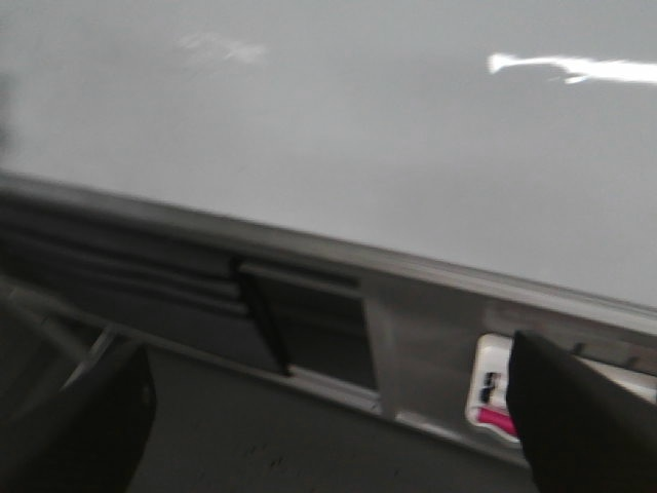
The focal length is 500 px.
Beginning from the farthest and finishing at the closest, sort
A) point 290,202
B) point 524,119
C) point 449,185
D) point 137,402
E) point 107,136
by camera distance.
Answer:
point 107,136 → point 290,202 → point 449,185 → point 524,119 → point 137,402

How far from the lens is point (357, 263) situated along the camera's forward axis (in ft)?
1.22

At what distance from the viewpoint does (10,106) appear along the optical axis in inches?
17.75

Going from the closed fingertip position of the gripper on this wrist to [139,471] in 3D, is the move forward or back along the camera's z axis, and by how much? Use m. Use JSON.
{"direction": "back", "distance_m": 0.024}

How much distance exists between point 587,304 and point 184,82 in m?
0.32

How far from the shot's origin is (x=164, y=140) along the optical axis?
406 mm

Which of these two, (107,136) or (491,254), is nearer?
(491,254)

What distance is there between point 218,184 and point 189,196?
1.23 inches

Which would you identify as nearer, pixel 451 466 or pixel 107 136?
pixel 107 136

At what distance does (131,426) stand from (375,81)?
0.28 meters

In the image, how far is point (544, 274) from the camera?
0.33 metres

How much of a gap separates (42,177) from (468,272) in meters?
0.39

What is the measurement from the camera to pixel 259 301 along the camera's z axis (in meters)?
0.58

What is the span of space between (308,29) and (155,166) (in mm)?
173

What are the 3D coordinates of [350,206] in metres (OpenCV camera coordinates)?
(0.013, -0.021, 0.363)

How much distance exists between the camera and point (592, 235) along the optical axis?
0.31 meters

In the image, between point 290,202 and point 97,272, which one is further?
point 97,272

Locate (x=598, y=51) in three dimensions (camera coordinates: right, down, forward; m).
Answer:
(0.148, -0.102, 0.282)

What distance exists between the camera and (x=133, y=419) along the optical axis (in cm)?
9.3

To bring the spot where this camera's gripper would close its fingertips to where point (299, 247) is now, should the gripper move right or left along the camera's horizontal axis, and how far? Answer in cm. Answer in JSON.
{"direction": "left", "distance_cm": 2.7}

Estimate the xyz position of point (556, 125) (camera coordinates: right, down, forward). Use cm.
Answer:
(13.3, -6.5, 30.0)

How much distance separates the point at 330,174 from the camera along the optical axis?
362 millimetres

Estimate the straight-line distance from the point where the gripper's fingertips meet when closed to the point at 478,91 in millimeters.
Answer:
243

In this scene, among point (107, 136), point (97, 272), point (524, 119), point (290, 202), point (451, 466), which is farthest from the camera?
point (451, 466)

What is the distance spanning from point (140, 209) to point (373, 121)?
223 millimetres

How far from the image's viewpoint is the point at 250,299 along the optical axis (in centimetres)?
56.5

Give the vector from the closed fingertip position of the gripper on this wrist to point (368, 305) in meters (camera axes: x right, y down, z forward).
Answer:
(0.033, 0.035, 0.365)
